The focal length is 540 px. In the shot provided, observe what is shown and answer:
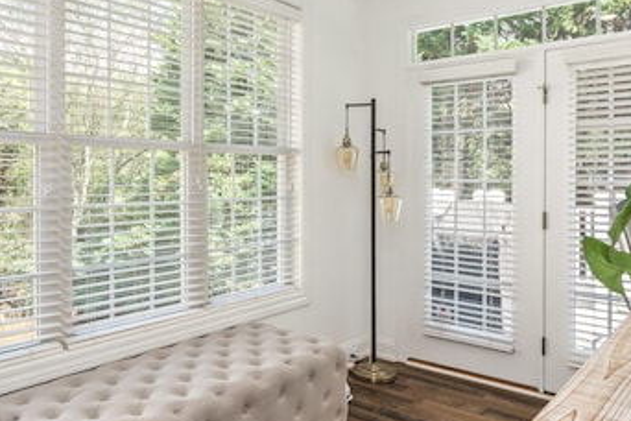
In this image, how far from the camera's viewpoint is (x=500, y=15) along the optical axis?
3.73m

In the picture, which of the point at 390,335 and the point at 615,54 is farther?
the point at 390,335

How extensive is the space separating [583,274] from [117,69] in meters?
2.93

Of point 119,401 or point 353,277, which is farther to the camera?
point 353,277

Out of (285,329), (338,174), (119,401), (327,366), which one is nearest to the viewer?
(119,401)

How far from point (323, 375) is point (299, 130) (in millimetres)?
1608

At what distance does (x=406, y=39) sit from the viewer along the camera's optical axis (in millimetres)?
4041

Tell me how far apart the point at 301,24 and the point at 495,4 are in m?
1.26

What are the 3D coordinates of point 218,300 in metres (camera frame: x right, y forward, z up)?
(-0.56, 3.05, -0.51)

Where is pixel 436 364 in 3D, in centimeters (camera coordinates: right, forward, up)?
(83, 407, -109)

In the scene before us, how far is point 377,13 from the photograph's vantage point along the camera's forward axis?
4.16m

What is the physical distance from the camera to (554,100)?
354cm

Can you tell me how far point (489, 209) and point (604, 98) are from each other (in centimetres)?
91

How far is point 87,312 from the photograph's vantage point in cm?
234

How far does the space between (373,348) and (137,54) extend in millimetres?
2542

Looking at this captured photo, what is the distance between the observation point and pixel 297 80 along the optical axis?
11.7ft

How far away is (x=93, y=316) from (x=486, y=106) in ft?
9.18

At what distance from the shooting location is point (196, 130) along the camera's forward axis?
283 cm

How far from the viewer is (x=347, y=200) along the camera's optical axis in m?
4.02

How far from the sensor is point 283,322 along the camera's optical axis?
11.3 feet

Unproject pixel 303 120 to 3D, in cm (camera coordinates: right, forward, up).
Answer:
(-10, 358, 59)

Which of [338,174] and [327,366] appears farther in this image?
[338,174]

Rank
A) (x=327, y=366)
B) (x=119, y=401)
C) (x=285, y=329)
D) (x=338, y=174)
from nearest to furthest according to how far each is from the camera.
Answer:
1. (x=119, y=401)
2. (x=327, y=366)
3. (x=285, y=329)
4. (x=338, y=174)
